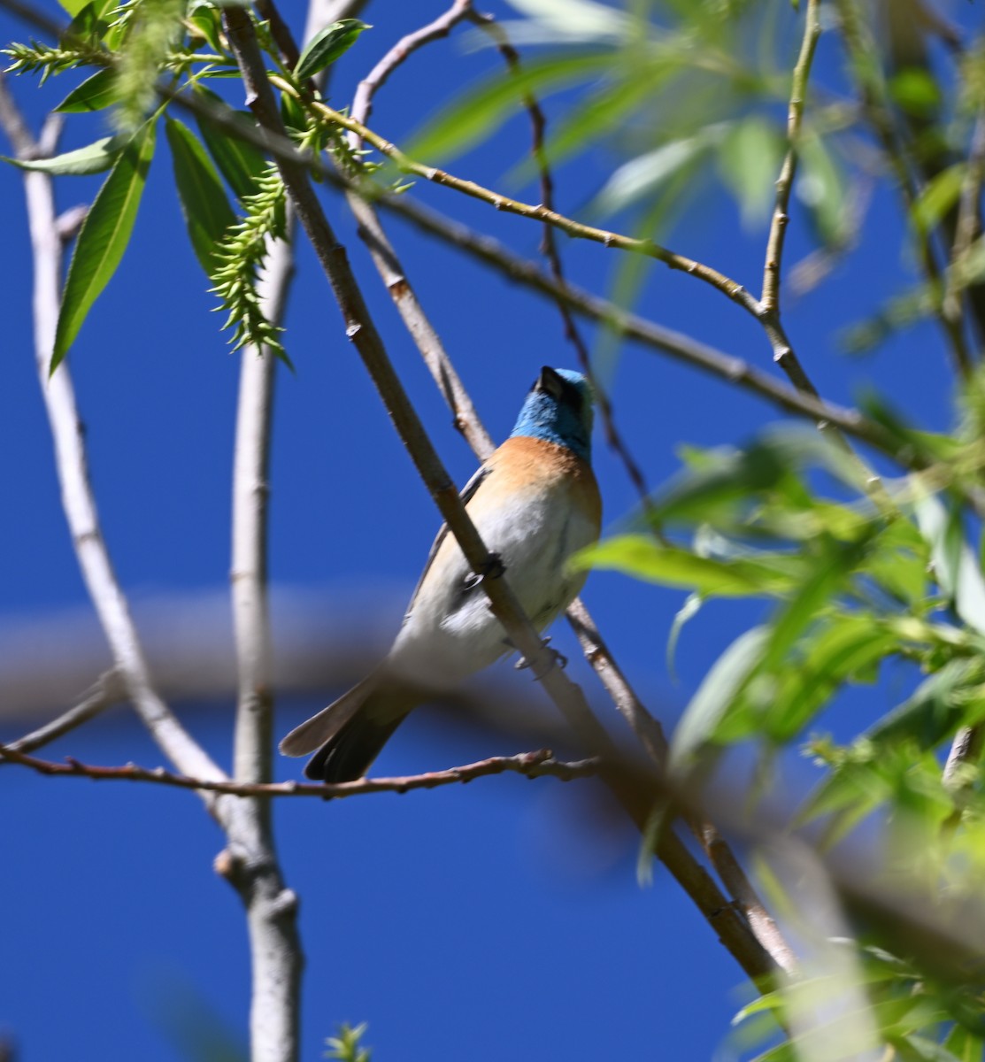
Prompt: From this vantage point, how far off is the diagonal branch at column 461, row 520?
Response: 604 mm

Prompt: the depth at the green leaf at column 103, row 238?
Response: 638 mm

Prompt: Say the depth of the surface at column 66, row 650.
Response: 358 mm

Prompt: Q: distance between the green leaf at column 103, row 238 and the surface at column 661, row 126?
Response: 241 mm

Prompt: depth of the surface at column 673, row 102
Response: 458 mm

Prompt: Give me the range from the camera to the surface at column 661, row 126.
Response: 460 mm

